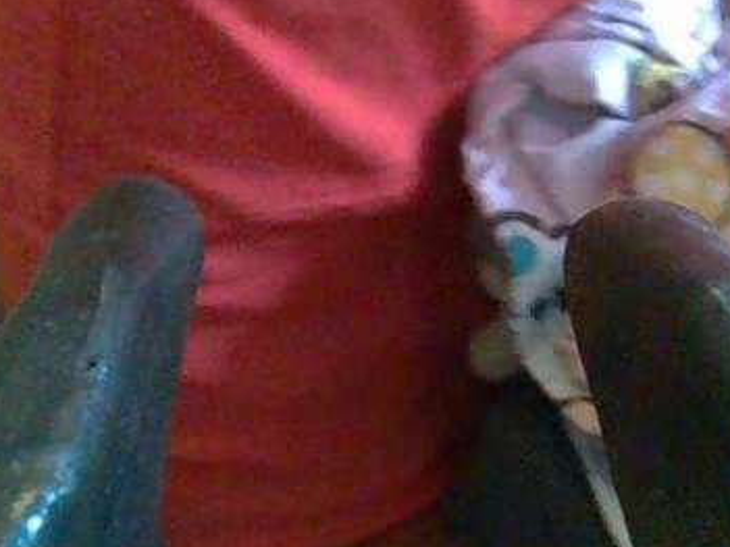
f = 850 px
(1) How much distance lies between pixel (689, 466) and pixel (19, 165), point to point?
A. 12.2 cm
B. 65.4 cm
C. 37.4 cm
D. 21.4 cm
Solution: C.
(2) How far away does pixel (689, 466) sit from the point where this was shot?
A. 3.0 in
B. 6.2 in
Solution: A.
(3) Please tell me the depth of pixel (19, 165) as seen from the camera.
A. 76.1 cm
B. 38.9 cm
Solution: B.
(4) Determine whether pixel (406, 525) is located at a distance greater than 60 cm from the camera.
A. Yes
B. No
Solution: A.
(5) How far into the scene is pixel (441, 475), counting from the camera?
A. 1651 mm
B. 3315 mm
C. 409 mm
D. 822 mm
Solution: D.
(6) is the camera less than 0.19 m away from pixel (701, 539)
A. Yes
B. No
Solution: A.
